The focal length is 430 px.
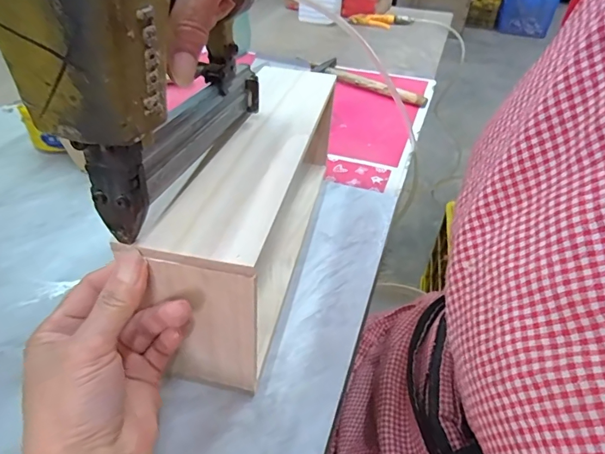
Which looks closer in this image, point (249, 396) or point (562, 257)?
point (562, 257)

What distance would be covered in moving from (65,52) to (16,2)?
0.022 metres

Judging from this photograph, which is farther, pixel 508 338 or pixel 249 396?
pixel 249 396

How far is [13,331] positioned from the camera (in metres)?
0.350

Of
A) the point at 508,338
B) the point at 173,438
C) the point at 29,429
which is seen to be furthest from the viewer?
the point at 173,438

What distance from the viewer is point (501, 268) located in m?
0.173

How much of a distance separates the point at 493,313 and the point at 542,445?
49 millimetres

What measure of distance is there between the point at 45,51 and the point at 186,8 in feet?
0.268

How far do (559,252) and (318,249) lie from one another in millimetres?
308

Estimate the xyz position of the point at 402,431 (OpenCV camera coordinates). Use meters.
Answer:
(0.075, 0.154, 0.326)

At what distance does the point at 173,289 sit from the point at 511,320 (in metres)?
0.190

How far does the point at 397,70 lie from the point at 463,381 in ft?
2.978

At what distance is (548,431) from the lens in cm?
13.2

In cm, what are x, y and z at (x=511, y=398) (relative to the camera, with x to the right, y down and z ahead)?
(7.1, 5.9, 14.8)

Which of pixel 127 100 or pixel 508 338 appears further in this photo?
pixel 127 100

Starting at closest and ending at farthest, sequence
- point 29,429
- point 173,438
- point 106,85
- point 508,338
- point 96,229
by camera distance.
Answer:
point 508,338
point 106,85
point 29,429
point 173,438
point 96,229

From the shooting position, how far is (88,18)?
0.530 feet

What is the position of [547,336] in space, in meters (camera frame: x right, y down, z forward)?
(0.081, 0.036, 0.143)

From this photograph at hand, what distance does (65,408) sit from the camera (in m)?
0.210

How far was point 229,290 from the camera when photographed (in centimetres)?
25.8

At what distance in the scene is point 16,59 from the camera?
178 millimetres

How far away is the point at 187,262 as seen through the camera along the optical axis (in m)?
0.251

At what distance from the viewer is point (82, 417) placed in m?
0.211
